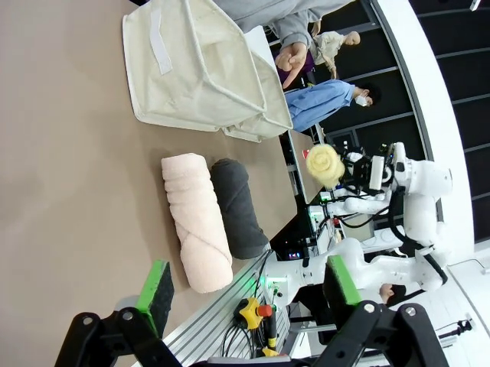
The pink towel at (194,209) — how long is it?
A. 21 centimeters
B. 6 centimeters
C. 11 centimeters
A.
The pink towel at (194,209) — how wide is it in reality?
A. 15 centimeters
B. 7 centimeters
B.
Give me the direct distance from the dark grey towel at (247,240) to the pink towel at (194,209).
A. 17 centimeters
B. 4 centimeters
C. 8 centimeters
A.
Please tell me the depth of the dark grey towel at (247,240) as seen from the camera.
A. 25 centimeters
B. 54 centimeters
B.
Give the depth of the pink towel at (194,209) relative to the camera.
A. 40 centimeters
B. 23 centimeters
A.
